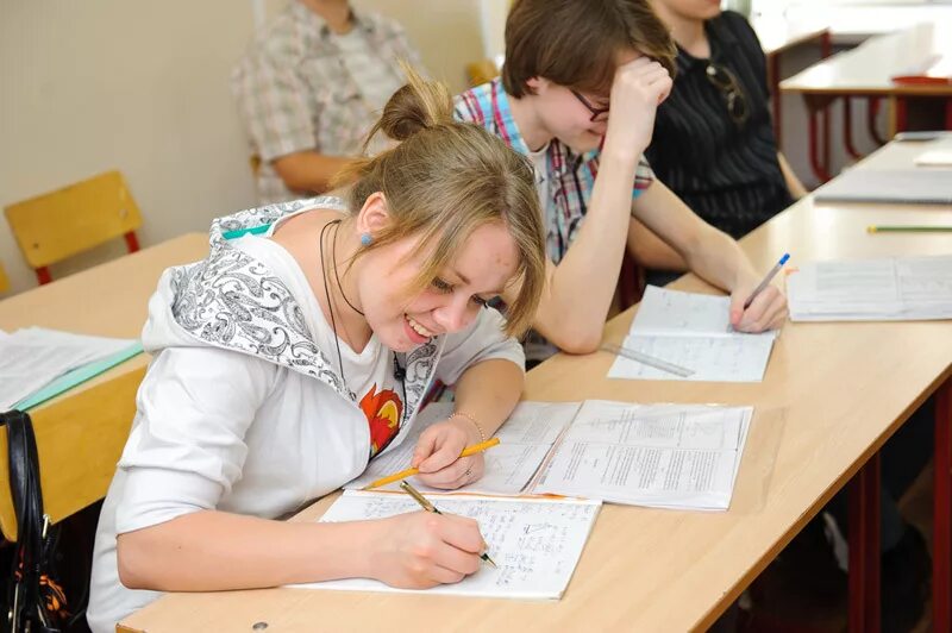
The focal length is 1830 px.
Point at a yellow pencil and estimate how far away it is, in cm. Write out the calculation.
Location: (415, 471)
Edge pixels: (363, 489), (498, 440)
Apparent size = √((498 - 363)² + (489 - 440)²) = 144 px
Actual size ≈ 14.5 cm
Distance = focal length × actual size / apparent size = 1830 × 14.5 / 144 = 184.3 cm
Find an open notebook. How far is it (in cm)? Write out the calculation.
Location: (601, 453)
Edge pixels: (348, 486), (740, 453)
Apparent size = √((740 - 348)² + (486 - 453)²) = 393 px
Actual size ≈ 40.9 cm
Distance = focal length × actual size / apparent size = 1830 × 40.9 / 393 = 190.5 cm
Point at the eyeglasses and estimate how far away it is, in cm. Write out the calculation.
Location: (728, 92)
Edge pixels: (712, 63), (745, 120)
Apparent size = √((745 - 712)² + (120 - 63)²) = 66 px
Actual size ≈ 10.4 cm
Distance = focal length × actual size / apparent size = 1830 × 10.4 / 66 = 288.4 cm
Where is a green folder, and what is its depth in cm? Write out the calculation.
Location: (77, 377)
Edge pixels: (14, 408), (141, 345)
Apparent size = √((141 - 14)² + (408 - 345)²) = 142 px
Actual size ≈ 17.7 cm
Distance = focal length × actual size / apparent size = 1830 × 17.7 / 142 = 228.1 cm
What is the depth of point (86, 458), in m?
2.126
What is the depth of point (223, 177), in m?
3.708
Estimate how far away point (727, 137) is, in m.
2.867
